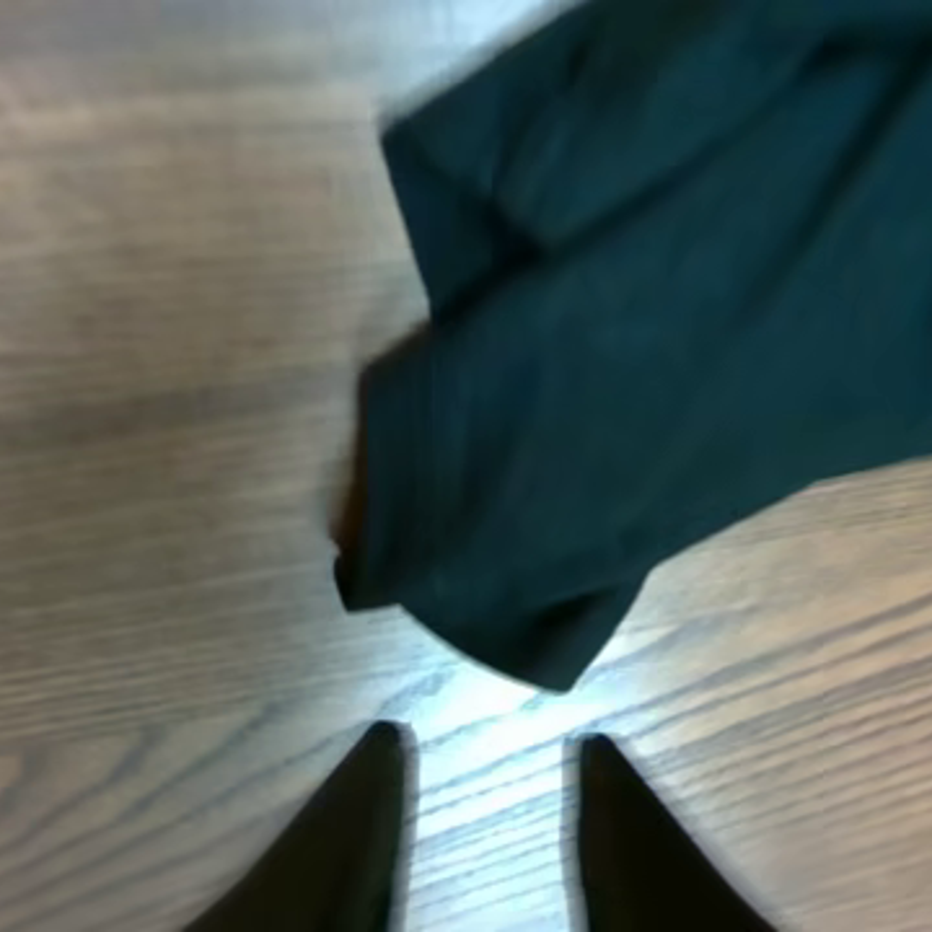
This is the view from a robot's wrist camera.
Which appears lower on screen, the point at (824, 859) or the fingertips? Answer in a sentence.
The point at (824, 859) is lower in the picture.
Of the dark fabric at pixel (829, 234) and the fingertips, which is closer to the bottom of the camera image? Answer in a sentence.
The fingertips are nearer the bottom of the camera image than the dark fabric at pixel (829, 234).
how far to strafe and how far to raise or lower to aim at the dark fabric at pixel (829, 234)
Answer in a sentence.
Pointing the fingers straight at the dark fabric at pixel (829, 234) calls for a shift of 7.9 centimeters right and 3.5 centimeters up.
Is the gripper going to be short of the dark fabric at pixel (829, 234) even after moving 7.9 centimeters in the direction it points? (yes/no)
Yes
